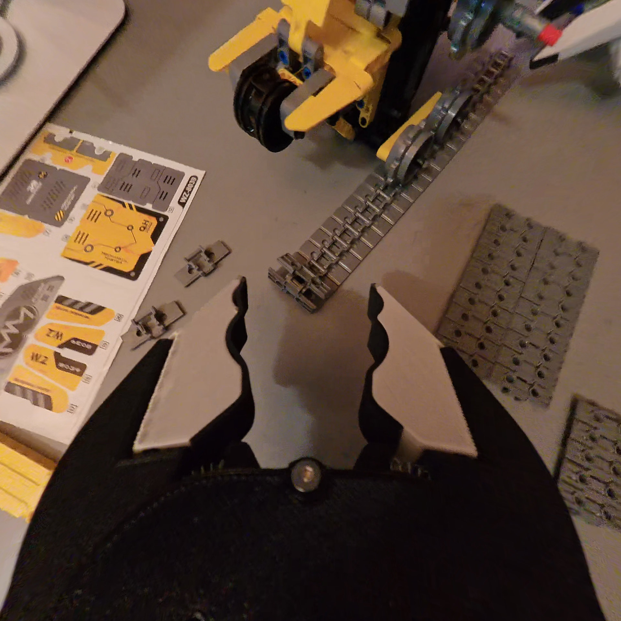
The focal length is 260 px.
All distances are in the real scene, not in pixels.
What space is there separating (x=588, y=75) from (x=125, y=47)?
15.48 inches

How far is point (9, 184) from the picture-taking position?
182 millimetres

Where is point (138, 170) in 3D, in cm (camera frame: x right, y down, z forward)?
(-12.5, -10.1, 18.9)

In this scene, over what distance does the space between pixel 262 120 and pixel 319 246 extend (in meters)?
0.08

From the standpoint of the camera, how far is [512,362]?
0.533 ft

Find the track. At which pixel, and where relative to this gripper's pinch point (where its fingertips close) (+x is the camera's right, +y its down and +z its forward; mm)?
(353, 235), offset (30, -38, 29)

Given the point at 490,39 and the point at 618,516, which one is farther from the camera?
the point at 490,39

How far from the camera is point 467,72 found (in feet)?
0.73

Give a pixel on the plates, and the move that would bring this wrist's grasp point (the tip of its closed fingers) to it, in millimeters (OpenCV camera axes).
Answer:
[517, 302], offset (136, 9, 18)

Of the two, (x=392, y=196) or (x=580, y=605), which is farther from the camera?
(x=392, y=196)

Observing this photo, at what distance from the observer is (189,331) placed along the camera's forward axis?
0.317ft

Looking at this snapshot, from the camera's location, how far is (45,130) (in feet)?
0.64

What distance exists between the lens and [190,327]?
9.8 cm

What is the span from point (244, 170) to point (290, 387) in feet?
0.52

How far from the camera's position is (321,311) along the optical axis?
171 millimetres

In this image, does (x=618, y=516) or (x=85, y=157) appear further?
(x=85, y=157)

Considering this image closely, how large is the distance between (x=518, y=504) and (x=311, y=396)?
116mm

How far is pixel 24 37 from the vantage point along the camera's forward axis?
0.681 ft

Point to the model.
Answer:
(322, 63)

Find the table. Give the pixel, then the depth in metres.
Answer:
[188, 111], 0.203 metres

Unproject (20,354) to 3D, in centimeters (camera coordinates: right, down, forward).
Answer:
(-17.5, 2.6, 15.7)
